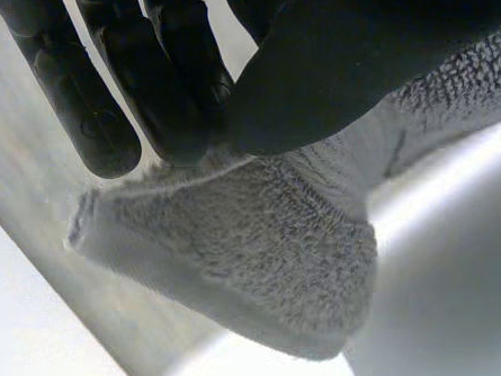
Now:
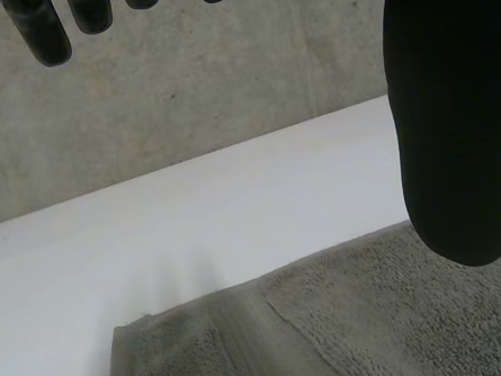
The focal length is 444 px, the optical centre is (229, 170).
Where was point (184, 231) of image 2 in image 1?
[392, 333]
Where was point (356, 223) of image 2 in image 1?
out of view
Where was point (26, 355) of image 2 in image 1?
out of view
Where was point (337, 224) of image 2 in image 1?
out of view
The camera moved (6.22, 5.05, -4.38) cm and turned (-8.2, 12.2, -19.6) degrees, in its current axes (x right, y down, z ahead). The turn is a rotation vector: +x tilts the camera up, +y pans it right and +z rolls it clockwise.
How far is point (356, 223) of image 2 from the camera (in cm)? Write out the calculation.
Same point in image 1: out of view, so can't triangulate
Depth by eye ≈ 42.2 cm
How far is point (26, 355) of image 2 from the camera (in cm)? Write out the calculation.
Same point in image 1: out of view, so can't triangulate
Depth by eye ≈ 36.0 cm
